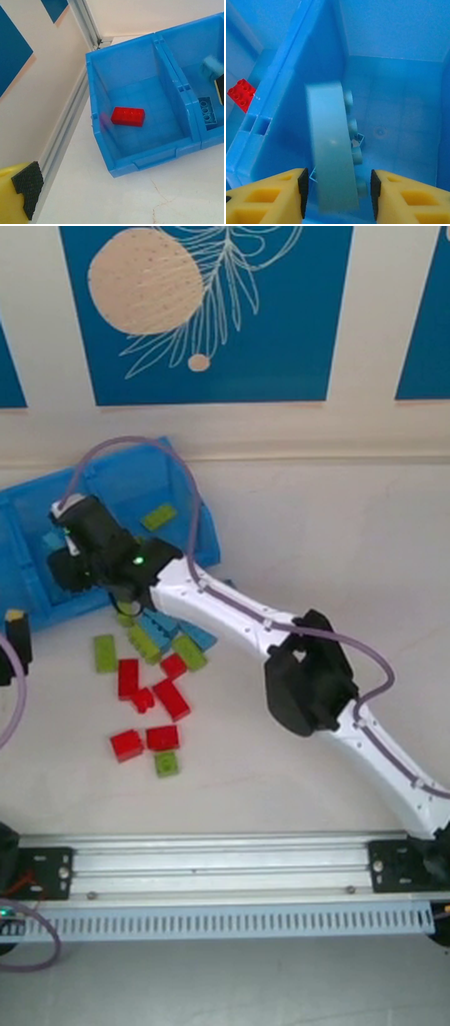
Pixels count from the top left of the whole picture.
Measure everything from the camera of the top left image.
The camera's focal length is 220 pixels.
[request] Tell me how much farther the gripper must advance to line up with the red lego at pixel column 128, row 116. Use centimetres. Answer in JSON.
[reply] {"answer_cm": 29.9}
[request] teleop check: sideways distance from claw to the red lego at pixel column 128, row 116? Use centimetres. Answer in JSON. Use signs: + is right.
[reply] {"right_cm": -3.2}
